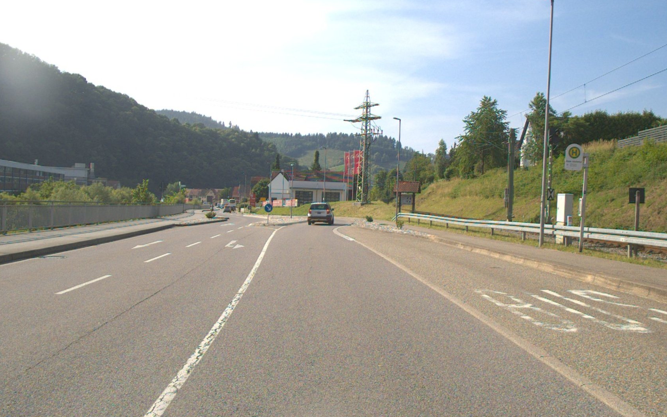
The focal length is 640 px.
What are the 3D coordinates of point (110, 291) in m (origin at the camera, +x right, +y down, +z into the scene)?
(-3.78, 1.35, 10.81)

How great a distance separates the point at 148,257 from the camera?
56.1 ft

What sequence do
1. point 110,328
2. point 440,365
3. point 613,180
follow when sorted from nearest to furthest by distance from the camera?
point 440,365, point 110,328, point 613,180

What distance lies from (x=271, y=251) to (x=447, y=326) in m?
11.9

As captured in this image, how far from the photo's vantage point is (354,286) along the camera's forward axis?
38.6ft

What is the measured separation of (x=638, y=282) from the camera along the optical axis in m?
11.3

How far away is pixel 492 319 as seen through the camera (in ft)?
27.8

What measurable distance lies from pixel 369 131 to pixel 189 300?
68634mm

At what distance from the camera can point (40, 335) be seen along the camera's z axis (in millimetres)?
7333

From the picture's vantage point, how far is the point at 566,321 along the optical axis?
8.33 metres

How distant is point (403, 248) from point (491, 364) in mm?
14499

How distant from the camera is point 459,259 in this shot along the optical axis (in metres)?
17.4

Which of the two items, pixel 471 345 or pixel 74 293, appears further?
pixel 74 293

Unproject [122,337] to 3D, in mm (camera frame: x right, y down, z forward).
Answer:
(-2410, 1403, 7297)

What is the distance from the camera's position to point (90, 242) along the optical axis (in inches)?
915

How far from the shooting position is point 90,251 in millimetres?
19383

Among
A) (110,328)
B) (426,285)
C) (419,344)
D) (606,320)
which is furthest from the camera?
(426,285)

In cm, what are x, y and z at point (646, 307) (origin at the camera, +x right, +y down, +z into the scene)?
(470, 141, 954)

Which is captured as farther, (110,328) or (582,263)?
(582,263)

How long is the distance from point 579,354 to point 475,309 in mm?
2665

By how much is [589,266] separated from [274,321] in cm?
803

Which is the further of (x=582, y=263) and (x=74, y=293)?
(x=582, y=263)

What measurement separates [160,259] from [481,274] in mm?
8316
